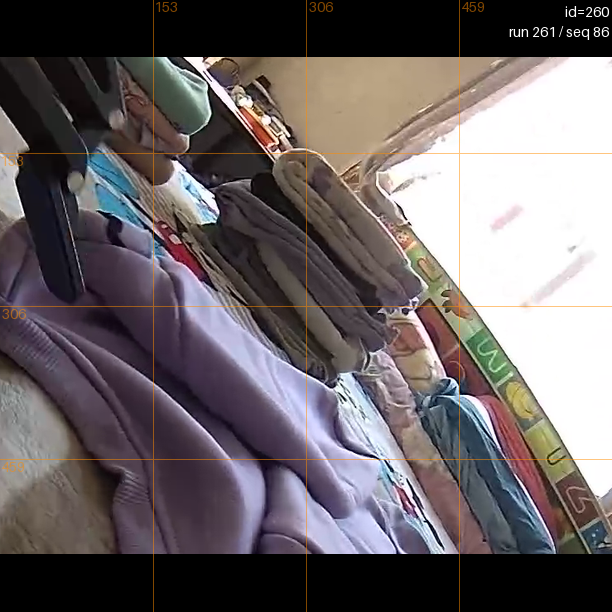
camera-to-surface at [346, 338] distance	0.76 meters.
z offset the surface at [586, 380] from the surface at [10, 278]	1.71 meters.
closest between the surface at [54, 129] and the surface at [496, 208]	The surface at [54, 129].
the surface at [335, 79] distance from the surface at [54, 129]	2.43 meters.
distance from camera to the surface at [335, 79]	2.43 meters.
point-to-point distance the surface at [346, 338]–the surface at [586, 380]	1.50 meters.
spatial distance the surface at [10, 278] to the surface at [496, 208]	2.10 meters.
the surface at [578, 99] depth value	2.17 meters.
